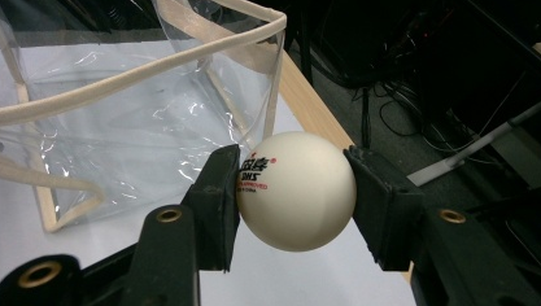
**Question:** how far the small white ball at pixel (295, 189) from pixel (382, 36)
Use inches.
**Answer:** approx. 59.9 inches

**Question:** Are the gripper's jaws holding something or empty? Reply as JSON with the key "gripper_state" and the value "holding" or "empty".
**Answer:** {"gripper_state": "holding"}

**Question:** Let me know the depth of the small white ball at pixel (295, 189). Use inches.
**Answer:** approx. 3.2 inches

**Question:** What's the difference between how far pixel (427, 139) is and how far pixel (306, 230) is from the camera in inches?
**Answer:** approx. 57.4 inches

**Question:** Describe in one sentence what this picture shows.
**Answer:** A black two-jawed gripper holds a white ball with red and black printing above a white tabletop, next to a clear plastic container with beige trim.

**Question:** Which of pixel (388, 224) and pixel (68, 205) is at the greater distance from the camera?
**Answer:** pixel (68, 205)

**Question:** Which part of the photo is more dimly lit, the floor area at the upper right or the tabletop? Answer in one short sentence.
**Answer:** The floor area at the upper right is more dimly lit.

